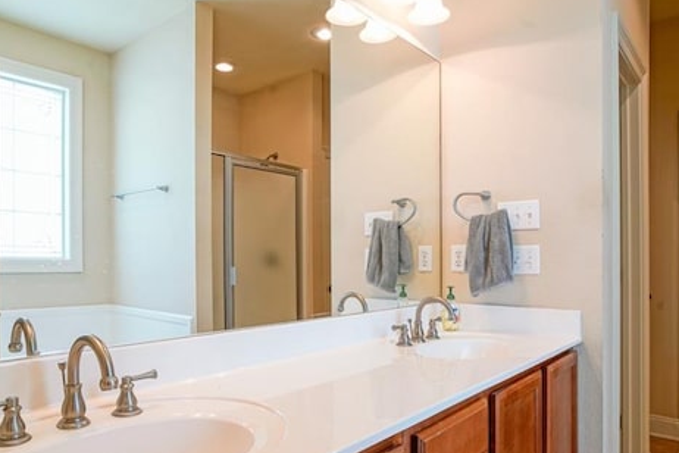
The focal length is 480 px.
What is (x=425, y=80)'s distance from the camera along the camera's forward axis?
2238mm

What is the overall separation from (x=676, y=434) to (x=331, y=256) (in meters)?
2.79

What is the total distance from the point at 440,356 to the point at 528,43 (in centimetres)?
130

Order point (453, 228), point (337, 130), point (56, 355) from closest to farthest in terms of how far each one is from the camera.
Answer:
point (56, 355) → point (337, 130) → point (453, 228)

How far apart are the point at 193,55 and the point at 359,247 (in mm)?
941

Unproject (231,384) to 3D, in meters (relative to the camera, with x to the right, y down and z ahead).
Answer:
(-0.26, 0.38, 1.11)

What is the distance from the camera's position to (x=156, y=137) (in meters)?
1.19

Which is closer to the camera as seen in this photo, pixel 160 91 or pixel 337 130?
pixel 160 91

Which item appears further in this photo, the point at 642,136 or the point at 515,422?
the point at 642,136

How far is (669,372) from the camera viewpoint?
10.3 ft

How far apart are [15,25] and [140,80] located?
0.28 metres

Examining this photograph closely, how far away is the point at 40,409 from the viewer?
2.79 ft

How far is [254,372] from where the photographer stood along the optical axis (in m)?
1.23

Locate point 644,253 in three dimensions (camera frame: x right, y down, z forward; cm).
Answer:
(152, 14, 252)

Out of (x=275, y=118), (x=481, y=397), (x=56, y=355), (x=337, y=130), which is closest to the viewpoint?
(x=56, y=355)

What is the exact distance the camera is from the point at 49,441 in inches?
28.5

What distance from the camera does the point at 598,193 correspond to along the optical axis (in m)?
1.85

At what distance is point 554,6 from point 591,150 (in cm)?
60

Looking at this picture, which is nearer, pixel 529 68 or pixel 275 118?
pixel 275 118

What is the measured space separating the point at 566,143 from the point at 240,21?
4.23 ft

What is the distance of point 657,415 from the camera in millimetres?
3161

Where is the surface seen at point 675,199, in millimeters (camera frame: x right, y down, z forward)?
(2090, -159, 3179)

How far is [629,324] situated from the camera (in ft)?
8.05
